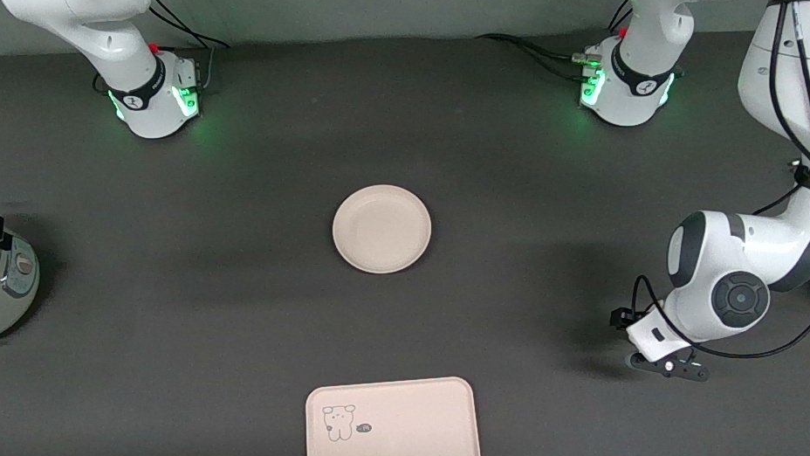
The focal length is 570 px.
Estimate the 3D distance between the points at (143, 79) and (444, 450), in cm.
92.6
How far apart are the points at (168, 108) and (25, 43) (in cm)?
48.2
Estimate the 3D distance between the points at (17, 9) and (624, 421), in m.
1.254
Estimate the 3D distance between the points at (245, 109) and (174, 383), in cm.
63.0
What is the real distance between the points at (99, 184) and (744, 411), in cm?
134.5
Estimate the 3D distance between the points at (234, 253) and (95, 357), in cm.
33.0
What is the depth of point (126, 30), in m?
1.063
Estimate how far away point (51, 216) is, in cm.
121.2
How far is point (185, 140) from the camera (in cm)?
126.4
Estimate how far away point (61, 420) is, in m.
1.055
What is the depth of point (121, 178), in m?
1.235
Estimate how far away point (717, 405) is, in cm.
101.3
